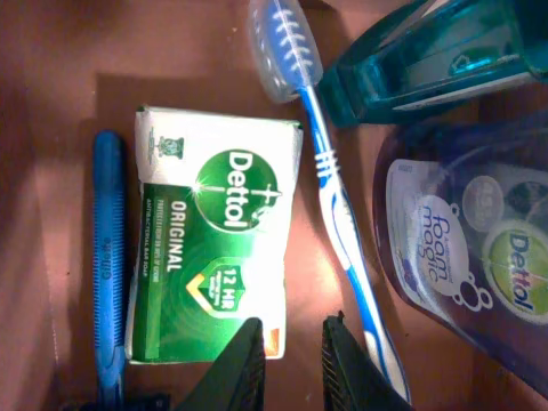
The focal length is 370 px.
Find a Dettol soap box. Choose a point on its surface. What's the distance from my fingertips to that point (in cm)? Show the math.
Where the fingertips would meet: pixel (293, 337), depth ≈ 9.5 cm
Dettol soap box: pixel (216, 159), depth ≈ 12.1 cm
Ahead = object depth - fingertip depth = 12.1 - 9.5 = 2.6 cm
Right of the fingertips ≈ -2.5 cm
Down from the fingertips ≈ -4.9 cm
Total distance = √(ahead² + right² + down²) = √(2.6² + (-2.5)² + (-4.9)²) = 6.1 cm
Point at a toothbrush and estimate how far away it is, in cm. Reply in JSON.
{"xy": [281, 38], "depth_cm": 13.0}
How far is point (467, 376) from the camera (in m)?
0.18
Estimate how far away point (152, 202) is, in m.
0.12
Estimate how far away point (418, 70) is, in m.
0.10
